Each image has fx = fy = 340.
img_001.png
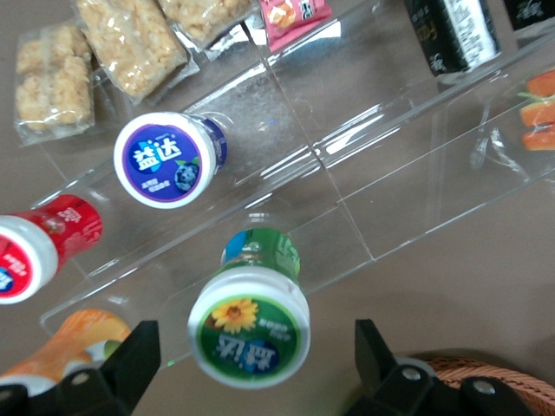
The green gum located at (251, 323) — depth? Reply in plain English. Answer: About 5.6 in from the camera.
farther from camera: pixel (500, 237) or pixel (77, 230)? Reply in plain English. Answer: Pixel (500, 237).
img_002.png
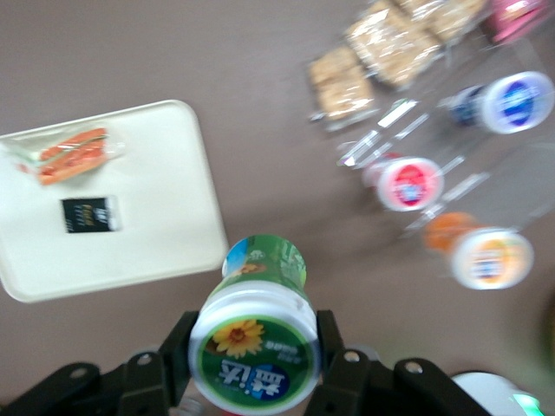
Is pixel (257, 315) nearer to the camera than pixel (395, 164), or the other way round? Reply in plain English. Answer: Pixel (257, 315) is nearer the lens.
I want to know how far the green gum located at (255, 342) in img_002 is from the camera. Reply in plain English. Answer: Close to 5.0 in.
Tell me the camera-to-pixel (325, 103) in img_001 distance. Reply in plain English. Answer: Somewhere near 13.4 in.
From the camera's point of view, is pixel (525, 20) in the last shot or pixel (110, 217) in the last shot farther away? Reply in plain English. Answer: The farther one is pixel (110, 217) in the last shot.
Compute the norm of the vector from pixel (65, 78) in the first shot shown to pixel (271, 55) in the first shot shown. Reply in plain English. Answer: They're about 7.4 in apart.
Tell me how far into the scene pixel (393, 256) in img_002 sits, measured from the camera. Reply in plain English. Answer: About 21.0 in.
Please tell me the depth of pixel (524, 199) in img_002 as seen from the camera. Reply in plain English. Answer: Approximately 20.1 in.
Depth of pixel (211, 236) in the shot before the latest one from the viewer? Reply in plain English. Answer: The depth is 14.7 in.
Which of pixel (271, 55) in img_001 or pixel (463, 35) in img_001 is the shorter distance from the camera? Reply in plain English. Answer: Pixel (463, 35) in img_001 sits closer.
